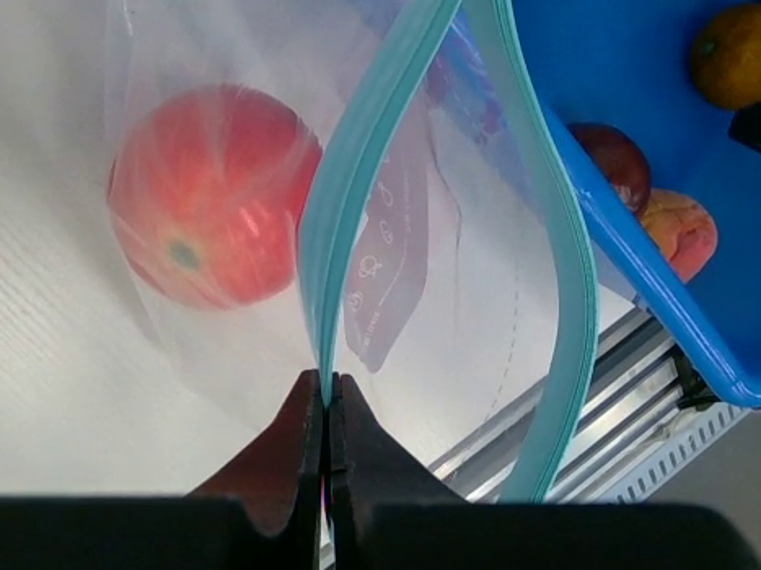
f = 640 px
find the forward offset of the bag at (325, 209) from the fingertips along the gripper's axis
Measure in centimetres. About 1.5 centimetres.
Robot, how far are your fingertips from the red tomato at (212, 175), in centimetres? About 10.0 centimetres.
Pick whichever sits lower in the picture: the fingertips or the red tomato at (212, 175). The fingertips.
